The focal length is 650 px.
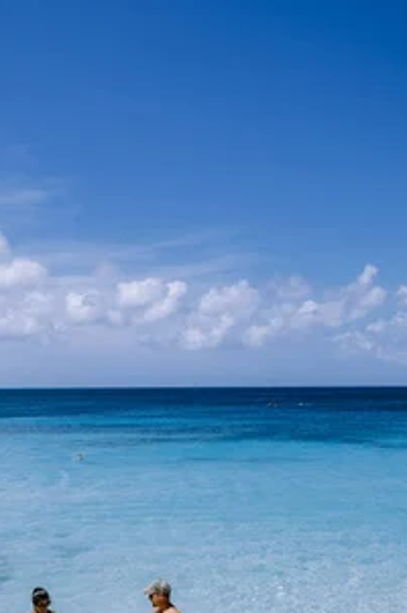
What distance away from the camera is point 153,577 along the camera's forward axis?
11.8 metres

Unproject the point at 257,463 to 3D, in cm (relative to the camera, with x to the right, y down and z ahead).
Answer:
(242, 722, 2891)

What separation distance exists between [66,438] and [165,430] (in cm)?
999

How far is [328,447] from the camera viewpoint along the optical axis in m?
36.2

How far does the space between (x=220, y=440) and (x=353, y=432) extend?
38.5ft

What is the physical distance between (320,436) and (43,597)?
38496mm

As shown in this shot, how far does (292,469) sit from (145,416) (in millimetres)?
45639

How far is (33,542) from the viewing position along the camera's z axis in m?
14.0

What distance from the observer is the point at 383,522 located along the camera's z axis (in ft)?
54.9

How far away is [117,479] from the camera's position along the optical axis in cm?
2363

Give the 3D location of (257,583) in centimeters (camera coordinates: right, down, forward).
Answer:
(100, 514, 1150)

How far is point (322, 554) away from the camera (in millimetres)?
13492

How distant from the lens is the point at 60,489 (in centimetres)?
2096

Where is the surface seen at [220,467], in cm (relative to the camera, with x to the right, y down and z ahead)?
(73, 702, 2731)

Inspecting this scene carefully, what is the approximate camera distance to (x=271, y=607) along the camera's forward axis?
10.3m

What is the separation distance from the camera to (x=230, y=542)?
14431mm
